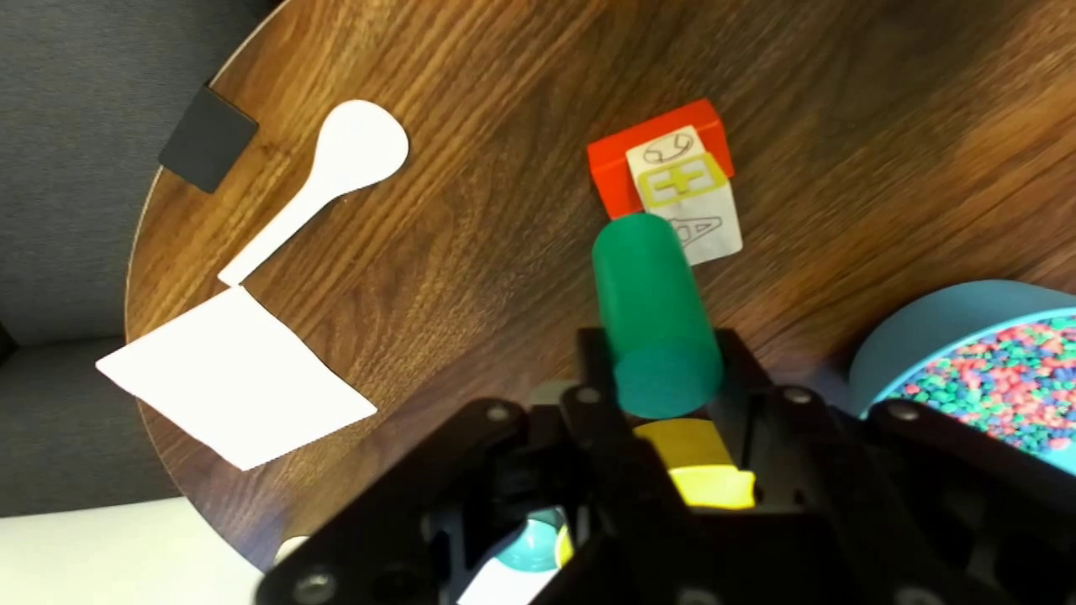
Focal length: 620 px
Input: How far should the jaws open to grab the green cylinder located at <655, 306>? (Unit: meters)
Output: 0.027 meters
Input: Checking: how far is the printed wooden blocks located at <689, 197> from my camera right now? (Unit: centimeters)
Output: 21.9 centimeters
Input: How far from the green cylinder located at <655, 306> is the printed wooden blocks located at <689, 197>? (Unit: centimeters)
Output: 7.3 centimeters
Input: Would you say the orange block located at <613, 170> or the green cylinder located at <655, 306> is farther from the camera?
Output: the orange block
